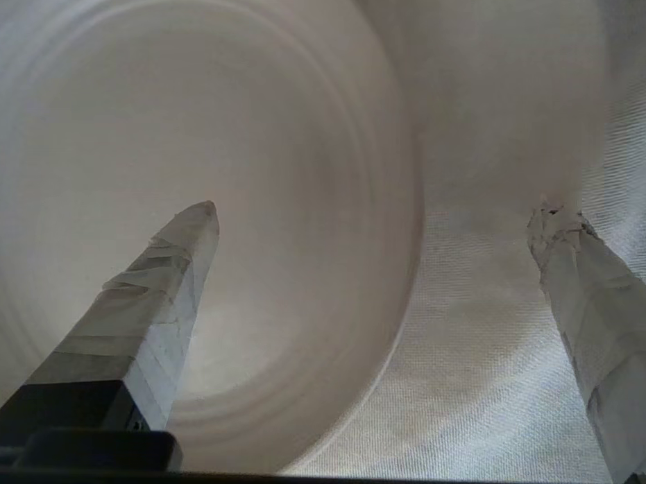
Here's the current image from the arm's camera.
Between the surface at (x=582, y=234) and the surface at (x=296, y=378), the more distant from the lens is the surface at (x=296, y=378).
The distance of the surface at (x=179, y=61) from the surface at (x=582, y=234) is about 5 inches.
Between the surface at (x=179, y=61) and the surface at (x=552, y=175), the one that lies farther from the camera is the surface at (x=179, y=61).
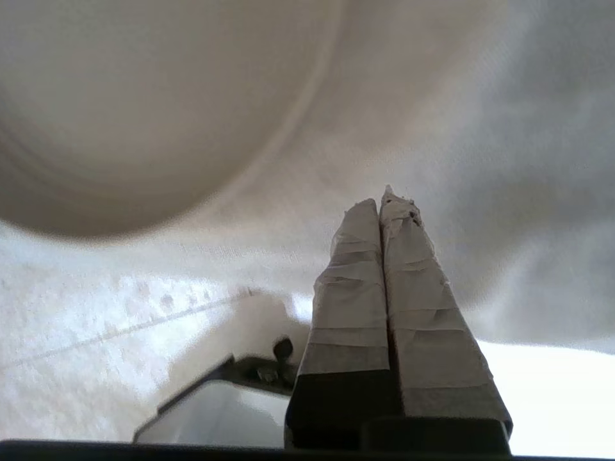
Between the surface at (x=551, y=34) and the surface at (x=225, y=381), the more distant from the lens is the surface at (x=225, y=381).
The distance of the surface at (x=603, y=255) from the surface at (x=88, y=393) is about 37 inches.
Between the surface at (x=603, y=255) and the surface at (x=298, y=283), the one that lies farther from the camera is the surface at (x=298, y=283).
